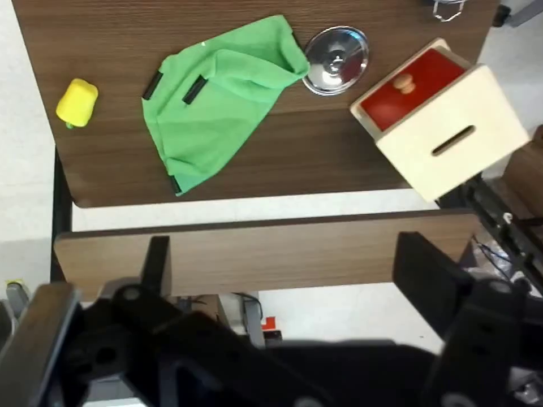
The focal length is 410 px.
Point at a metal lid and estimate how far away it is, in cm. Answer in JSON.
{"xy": [331, 62], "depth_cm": 55.4}
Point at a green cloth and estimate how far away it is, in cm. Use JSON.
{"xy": [209, 113], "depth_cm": 59.5}
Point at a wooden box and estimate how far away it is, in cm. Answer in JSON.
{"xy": [447, 113], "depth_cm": 48.9}
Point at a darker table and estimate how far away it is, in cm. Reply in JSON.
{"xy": [289, 152], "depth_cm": 64.8}
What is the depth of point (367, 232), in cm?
62.3
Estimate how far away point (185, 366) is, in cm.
8.7
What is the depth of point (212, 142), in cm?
62.1
